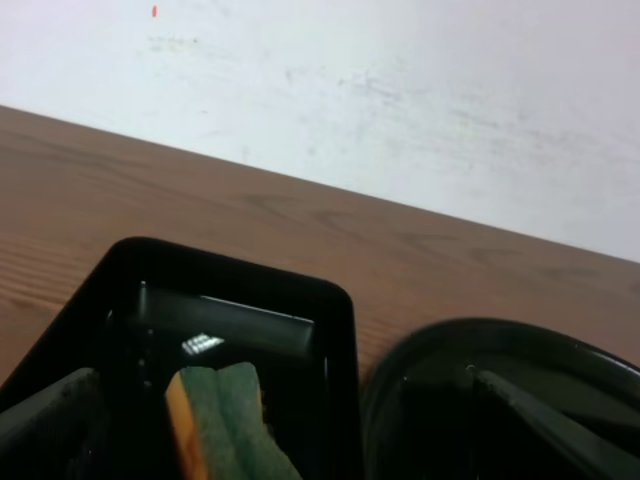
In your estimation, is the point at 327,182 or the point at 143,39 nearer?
the point at 143,39

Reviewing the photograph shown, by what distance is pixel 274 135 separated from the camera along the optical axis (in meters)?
0.572

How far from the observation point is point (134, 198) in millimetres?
449

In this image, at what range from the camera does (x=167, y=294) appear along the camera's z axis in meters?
0.339

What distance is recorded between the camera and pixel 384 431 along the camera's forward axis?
0.291 meters

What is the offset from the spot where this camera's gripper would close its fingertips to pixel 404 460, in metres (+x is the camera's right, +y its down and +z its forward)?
(0.062, 0.106, 0.183)

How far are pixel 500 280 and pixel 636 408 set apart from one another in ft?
0.580

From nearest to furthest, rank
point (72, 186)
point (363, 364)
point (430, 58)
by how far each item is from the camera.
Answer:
point (363, 364) → point (72, 186) → point (430, 58)

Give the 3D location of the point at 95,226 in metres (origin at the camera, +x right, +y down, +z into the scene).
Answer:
(-0.211, -0.013, 0.390)

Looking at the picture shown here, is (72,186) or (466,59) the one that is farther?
(466,59)

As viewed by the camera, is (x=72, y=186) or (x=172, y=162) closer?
(x=72, y=186)

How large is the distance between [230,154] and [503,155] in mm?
369

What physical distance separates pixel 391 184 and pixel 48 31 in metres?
0.477

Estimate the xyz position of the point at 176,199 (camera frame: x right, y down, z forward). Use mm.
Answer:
(-160, -45, 471)

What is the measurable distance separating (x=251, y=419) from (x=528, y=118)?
0.524 metres

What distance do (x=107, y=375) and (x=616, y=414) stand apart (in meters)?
0.402

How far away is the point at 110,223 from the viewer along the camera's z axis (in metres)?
0.401

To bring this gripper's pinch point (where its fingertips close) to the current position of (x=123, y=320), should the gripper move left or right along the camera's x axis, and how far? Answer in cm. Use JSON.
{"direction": "left", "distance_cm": 13.5}

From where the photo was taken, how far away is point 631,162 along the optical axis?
0.619m

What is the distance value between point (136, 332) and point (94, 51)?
15.48 inches

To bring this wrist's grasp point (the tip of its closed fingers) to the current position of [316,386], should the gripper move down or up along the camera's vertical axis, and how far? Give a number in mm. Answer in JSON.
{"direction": "down", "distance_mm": 70}

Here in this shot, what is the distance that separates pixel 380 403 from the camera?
1.005ft

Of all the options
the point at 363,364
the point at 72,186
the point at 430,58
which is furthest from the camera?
the point at 430,58

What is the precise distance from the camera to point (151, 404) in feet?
0.840

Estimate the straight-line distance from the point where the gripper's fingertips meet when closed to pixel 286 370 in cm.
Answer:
22.5

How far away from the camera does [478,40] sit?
52.4cm

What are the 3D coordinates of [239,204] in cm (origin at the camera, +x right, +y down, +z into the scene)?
(-9.5, -4.1, 50.1)
